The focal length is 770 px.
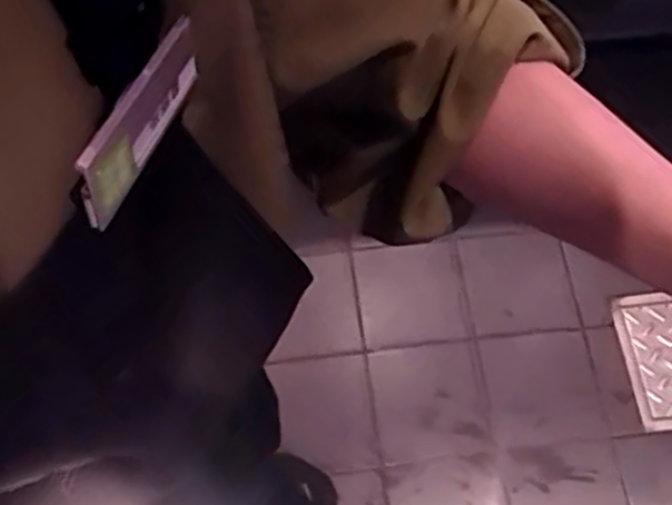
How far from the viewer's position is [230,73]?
266 millimetres

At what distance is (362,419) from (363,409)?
0.057 feet

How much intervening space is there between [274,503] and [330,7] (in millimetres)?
947

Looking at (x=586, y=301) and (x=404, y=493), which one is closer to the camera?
(x=404, y=493)

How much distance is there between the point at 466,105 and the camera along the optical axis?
1.039ft

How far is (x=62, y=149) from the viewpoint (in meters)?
0.214

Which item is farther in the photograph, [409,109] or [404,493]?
[404,493]

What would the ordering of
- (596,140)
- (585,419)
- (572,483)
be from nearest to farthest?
(596,140)
(572,483)
(585,419)

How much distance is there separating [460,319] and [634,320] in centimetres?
31.7

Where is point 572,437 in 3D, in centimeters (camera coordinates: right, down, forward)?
(43.2, 33.9, 139.2)

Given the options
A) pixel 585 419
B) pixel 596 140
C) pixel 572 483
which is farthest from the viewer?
pixel 585 419

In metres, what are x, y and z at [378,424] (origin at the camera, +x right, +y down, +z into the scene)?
(0.073, 0.291, 1.296)

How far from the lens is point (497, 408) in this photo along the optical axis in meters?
1.484

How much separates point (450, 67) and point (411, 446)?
1.047 metres

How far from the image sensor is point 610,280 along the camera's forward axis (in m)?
1.402

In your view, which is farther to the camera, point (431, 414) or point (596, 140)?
point (431, 414)

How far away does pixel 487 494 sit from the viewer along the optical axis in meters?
1.225

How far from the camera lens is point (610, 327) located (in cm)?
137.4

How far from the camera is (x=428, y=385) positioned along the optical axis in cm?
131.8

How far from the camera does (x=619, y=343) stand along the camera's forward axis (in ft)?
4.484

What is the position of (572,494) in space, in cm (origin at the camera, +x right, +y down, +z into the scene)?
(37.4, 38.3, 120.5)

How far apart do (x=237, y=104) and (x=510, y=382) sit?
128.8 centimetres

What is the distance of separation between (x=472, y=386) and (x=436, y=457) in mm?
137
